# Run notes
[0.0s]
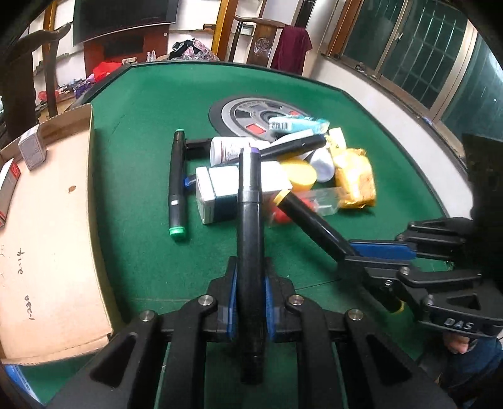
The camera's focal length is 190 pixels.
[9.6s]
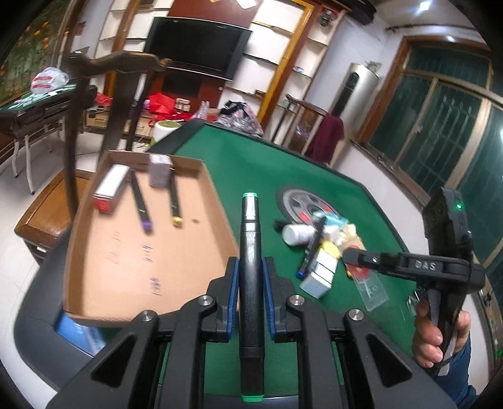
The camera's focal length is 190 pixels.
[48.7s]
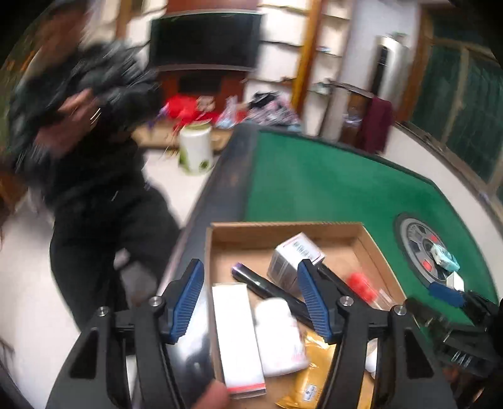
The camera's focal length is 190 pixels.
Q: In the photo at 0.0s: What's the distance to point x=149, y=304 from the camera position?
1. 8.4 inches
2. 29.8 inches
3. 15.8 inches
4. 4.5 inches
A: 4
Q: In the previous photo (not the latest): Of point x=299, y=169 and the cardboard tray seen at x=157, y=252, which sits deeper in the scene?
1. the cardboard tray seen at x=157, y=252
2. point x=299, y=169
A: 2
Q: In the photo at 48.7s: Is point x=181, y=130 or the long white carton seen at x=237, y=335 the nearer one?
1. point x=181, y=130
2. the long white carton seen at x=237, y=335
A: 2
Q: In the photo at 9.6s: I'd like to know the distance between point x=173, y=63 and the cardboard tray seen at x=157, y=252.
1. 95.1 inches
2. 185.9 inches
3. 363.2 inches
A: 1
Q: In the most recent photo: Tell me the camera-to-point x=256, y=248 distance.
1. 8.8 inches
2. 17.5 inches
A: 1
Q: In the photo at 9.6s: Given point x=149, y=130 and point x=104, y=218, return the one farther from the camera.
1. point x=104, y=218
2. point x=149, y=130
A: 2
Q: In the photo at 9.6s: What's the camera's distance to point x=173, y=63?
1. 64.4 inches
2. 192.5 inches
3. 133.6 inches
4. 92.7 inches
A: 1
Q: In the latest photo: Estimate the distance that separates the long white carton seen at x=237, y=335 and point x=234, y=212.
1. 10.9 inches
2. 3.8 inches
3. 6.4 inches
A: 3
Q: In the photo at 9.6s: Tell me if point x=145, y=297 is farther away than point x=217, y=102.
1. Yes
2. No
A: 2
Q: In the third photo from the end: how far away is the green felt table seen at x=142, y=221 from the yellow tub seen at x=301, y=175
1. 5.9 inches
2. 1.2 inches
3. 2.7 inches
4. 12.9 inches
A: 1
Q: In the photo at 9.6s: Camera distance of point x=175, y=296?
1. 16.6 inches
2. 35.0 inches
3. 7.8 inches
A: 3
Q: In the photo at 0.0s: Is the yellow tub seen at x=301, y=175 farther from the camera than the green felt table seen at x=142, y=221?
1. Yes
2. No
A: 1
